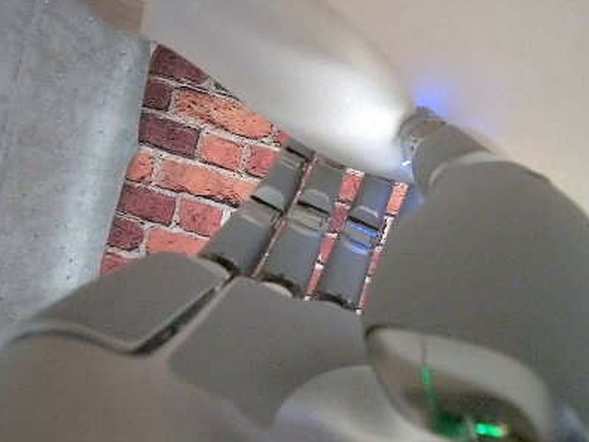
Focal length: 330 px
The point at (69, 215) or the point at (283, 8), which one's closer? the point at (283, 8)
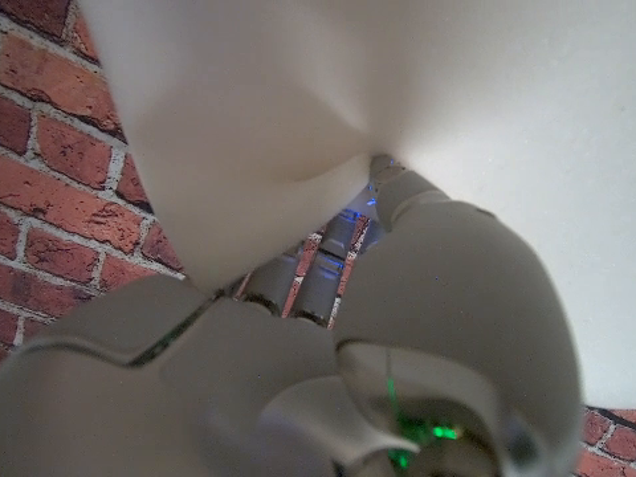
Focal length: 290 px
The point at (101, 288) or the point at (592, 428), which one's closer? the point at (101, 288)
